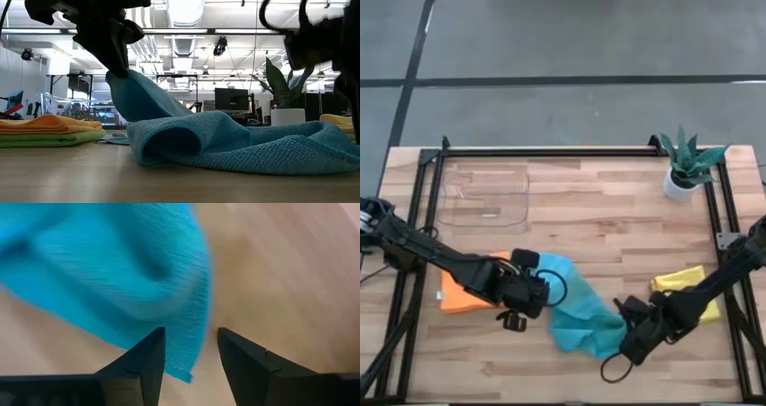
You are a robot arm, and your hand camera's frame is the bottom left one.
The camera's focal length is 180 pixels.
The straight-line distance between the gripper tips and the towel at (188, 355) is 0.017 m.
